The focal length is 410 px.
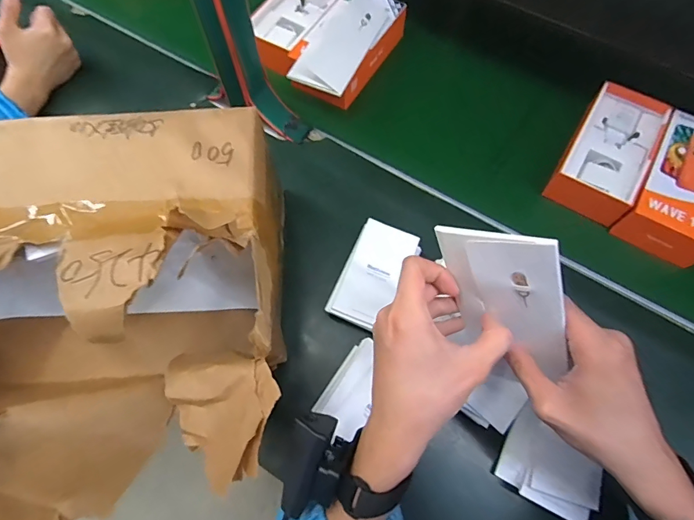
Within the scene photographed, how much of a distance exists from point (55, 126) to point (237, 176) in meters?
0.20

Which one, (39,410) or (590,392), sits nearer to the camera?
(590,392)

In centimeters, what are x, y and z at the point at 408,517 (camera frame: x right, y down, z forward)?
(6.5, 27.2, 43.3)

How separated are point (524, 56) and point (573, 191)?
317 mm

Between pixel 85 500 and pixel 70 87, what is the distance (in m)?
0.60

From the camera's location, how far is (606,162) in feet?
1.78

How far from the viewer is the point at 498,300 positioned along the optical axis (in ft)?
1.00

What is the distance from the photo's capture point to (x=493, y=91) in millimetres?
542

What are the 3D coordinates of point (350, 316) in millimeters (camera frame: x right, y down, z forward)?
(4, 64, 465)

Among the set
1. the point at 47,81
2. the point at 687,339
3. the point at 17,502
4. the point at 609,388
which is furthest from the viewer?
the point at 47,81

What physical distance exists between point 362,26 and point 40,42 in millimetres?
455

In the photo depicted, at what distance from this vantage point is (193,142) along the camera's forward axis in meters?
0.40

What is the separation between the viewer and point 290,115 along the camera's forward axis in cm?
59.2

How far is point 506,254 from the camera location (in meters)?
0.27

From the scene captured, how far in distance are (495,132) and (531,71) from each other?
0.788 feet

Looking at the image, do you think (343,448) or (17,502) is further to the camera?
(17,502)

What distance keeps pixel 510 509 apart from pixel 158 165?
0.50 metres

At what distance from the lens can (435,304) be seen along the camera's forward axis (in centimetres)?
34.0

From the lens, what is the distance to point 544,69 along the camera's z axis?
0.70m

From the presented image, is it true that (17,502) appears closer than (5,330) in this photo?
Yes

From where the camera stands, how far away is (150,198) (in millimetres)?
383

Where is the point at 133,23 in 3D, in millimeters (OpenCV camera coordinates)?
(-433, -479, 836)

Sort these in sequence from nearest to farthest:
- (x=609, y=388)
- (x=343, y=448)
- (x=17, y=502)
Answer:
(x=609, y=388) → (x=343, y=448) → (x=17, y=502)
